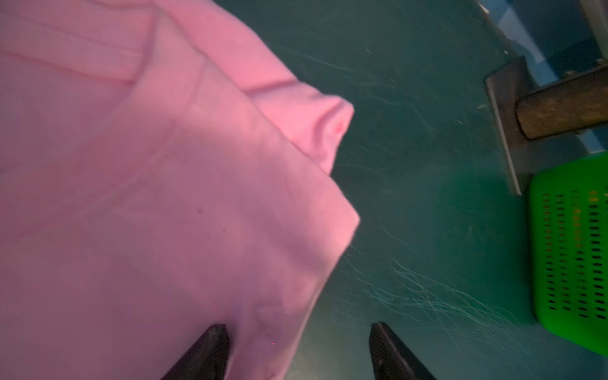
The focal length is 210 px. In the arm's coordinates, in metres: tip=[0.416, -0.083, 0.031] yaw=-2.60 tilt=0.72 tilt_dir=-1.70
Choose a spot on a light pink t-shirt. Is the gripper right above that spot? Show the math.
Light pink t-shirt: at (178, 218)
Where the gripper would land: (282, 299)
Error right in the image ≈ -0.050 m
Error up in the image ≈ 0.042 m
Image right, in the arm's axes = (cos(yaw), sin(yaw)) = (cos(-2.60), sin(-2.60)) = (-0.857, -0.516)
Image up, in the arm's axes = (-sin(yaw), cos(yaw)) = (0.516, -0.857)
Move = error right × image right + error up × image up = -0.050 × (-0.857, -0.516) + 0.042 × (0.516, -0.857) = (0.065, -0.010) m
Target = tip + move = (0.416, -0.083) + (0.065, -0.010) = (0.481, -0.093) m
Length of the move = √(0.065² + (-0.010)²) = 0.066 m
Lined up (within 0.02 m)? 0.066 ≥ 0.02, so no
